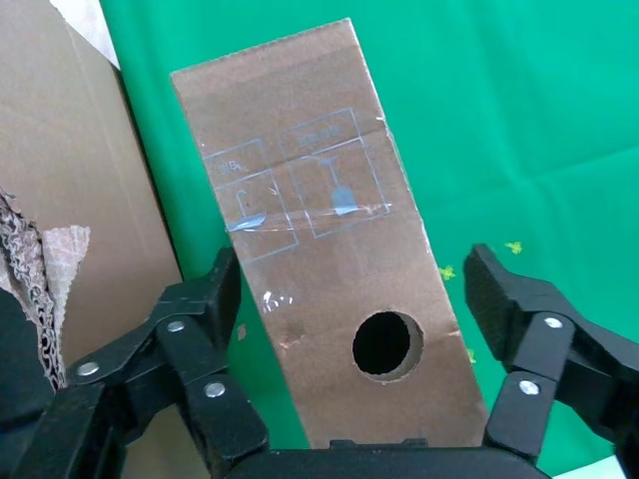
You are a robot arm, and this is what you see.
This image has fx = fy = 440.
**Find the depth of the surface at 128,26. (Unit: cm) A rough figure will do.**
I'd estimate 32 centimeters.

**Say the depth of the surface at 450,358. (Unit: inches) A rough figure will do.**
It's about 6 inches away.

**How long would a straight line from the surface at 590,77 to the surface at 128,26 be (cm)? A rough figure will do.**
37 centimeters or so.

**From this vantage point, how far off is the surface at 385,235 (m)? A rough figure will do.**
The surface at 385,235 sits about 0.15 meters away.

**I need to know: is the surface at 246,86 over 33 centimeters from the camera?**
No

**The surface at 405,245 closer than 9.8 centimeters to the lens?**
No

